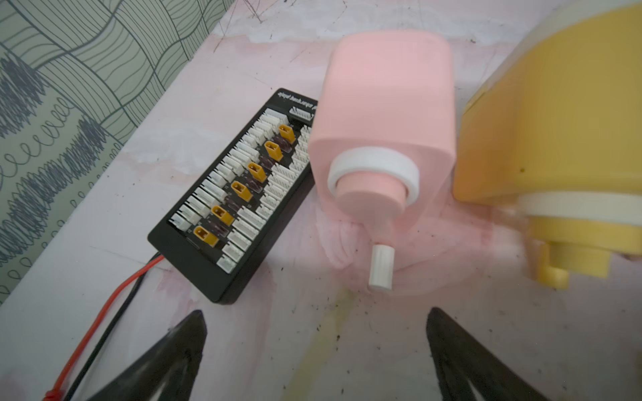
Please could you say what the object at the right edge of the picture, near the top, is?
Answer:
It is a yellow plastic bottle with a yellow cap, lying on its side.
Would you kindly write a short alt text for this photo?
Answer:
A black connector board with red and black wires lies beside a pink bottle and a yellow bottle on a stained, pale surface.
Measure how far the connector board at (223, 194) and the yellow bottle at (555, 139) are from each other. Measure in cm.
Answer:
15.7 cm
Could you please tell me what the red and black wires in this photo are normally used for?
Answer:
Carrying electricity.
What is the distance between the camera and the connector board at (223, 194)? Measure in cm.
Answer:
14.7 cm
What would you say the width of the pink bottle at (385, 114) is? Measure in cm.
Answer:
5.1 cm
